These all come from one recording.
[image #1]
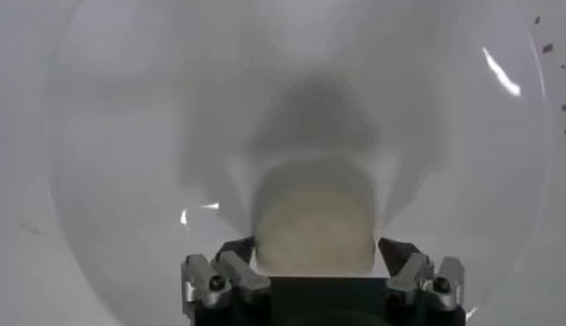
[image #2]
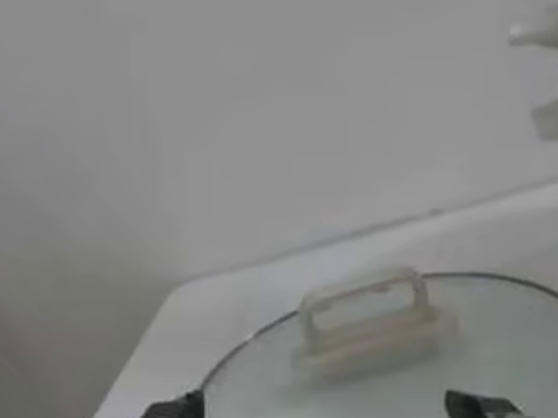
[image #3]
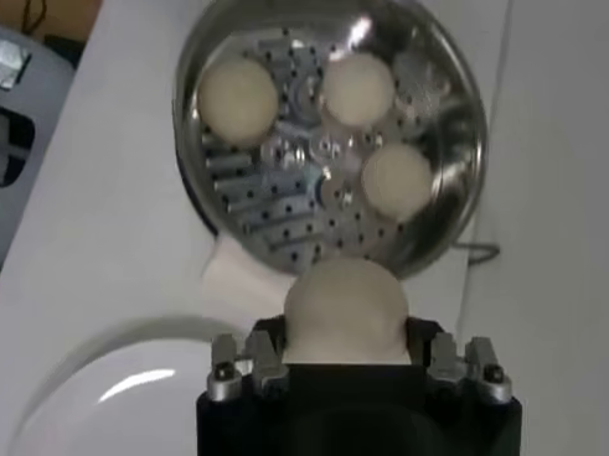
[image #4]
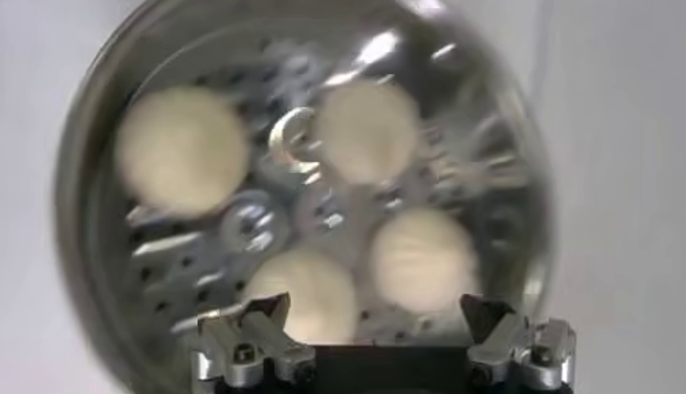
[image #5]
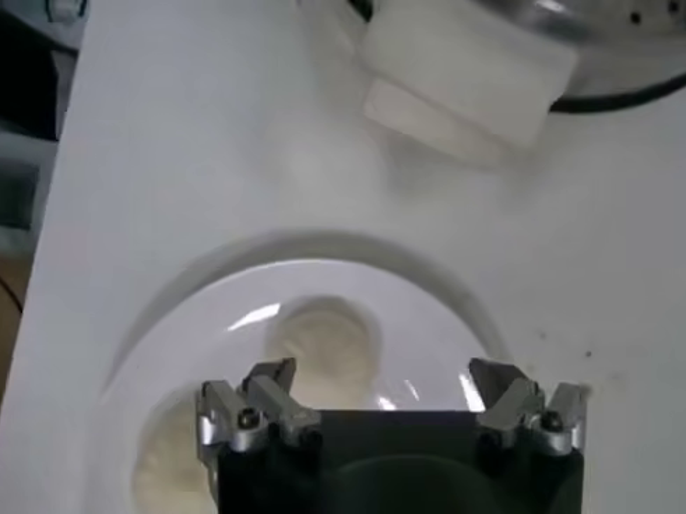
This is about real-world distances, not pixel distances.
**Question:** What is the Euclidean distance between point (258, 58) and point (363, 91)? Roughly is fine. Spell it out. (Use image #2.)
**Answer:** One hundred twenty millimetres

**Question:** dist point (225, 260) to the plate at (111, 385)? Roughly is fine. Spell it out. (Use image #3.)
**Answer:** Two hundred forty-eight millimetres

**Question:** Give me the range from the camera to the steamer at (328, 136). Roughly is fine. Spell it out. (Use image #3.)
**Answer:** Four hundred thirty-one millimetres

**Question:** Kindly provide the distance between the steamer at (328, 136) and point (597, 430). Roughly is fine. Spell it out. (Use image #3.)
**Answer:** Six hundred forty-nine millimetres

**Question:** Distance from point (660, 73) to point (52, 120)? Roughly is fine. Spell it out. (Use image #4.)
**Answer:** Seven hundred twenty-seven millimetres

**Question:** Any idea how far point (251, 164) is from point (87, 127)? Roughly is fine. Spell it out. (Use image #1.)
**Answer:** One hundred millimetres

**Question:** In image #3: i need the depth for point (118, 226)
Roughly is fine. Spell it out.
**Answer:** Five hundred two millimetres

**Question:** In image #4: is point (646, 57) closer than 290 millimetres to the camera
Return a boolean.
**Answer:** False

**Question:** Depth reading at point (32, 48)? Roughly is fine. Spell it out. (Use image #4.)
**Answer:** Three hundred eighty-three millimetres

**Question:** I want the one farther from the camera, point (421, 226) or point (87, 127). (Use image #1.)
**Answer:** Point (421, 226)

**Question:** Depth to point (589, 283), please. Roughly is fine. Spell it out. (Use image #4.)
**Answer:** Five hundred thirty-nine millimetres

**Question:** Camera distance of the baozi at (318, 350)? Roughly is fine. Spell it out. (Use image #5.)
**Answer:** Three hundred thirty-six millimetres

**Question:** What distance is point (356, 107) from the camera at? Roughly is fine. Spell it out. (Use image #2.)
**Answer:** Six hundred eighty-one millimetres

